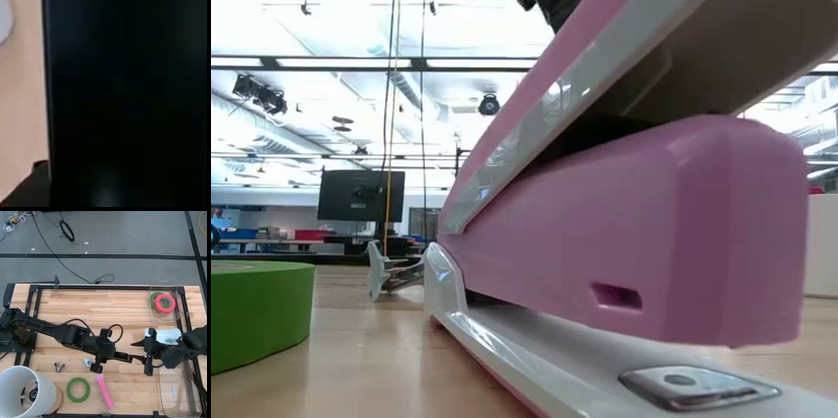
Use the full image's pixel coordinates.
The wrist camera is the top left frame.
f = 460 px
Can you tell how far the long black stapler at (136, 91) is from the camera? Roughly is fine. Use a full sentence.
Relative to the camera, the long black stapler at (136, 91) sits at a depth of 8 cm.

How far away from the viewer does the spot at pixel (142, 20) sit? Roughly is fine. Use a full sentence.
The depth of the spot at pixel (142, 20) is 7 cm.

Between the spot at pixel (170, 27) and the spot at pixel (4, 176), which is at greater depth? Use a full sentence.
Of the spot at pixel (170, 27) and the spot at pixel (4, 176), the more remote from the camera is the spot at pixel (4, 176).

Can you tell how far the spot at pixel (13, 150) is from the camera? Roughly is fine. Use a full sentence.
By my estimate, the spot at pixel (13, 150) is 34 cm from the camera.

Quick check: how far is the long black stapler at (136, 91) from the spot at pixel (13, 150)? Roughly is fine. Use a full sentence.
The distance separating the long black stapler at (136, 91) and the spot at pixel (13, 150) is roughly 28 cm.

please estimate depth for the spot at pixel (105, 38)
Roughly is fine. Use a full sentence.
Measured from the camera, the spot at pixel (105, 38) is 8 cm away.

Need depth of the spot at pixel (37, 110) from the camera. Roughly is fine. Use a full sentence.
From the viewpoint of this photo, the spot at pixel (37, 110) is 35 cm away.

